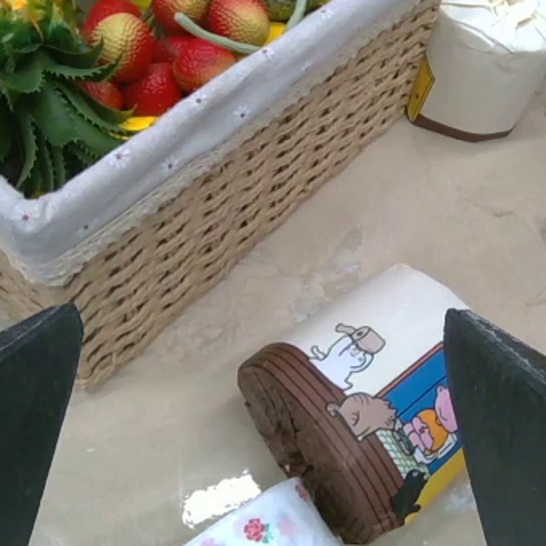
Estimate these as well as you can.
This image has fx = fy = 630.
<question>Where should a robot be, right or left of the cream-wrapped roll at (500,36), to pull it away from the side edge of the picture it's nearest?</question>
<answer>left</answer>
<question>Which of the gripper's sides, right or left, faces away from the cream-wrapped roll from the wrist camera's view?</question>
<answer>left</answer>
